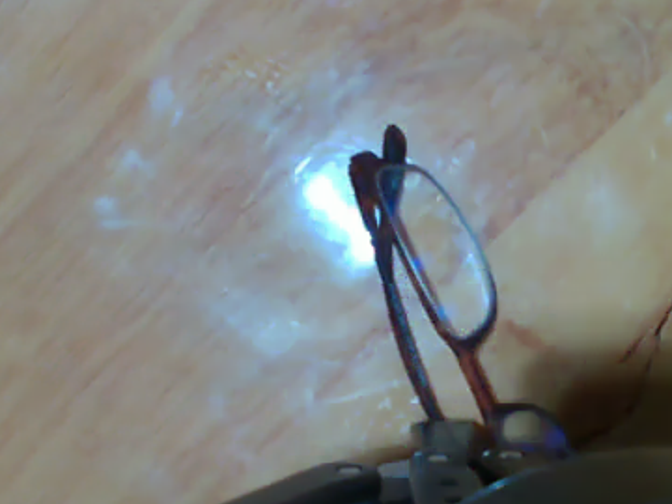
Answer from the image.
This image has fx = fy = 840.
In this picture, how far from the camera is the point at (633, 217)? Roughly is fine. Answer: 0.23 meters.
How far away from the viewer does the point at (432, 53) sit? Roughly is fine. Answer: 0.23 meters or so.
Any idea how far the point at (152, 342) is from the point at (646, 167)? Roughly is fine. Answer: About 0.14 meters.
